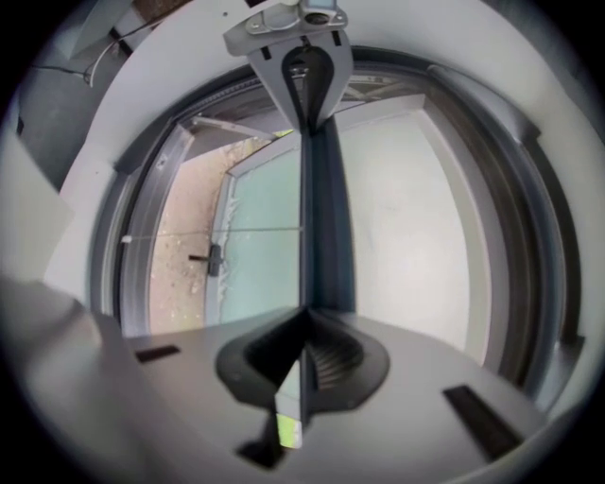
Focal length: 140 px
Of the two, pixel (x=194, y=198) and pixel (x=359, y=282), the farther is pixel (x=194, y=198).
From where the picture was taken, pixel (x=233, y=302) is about 421mm away.
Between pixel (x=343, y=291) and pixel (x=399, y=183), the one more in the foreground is pixel (x=343, y=291).
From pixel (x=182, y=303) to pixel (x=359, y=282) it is 1612mm.
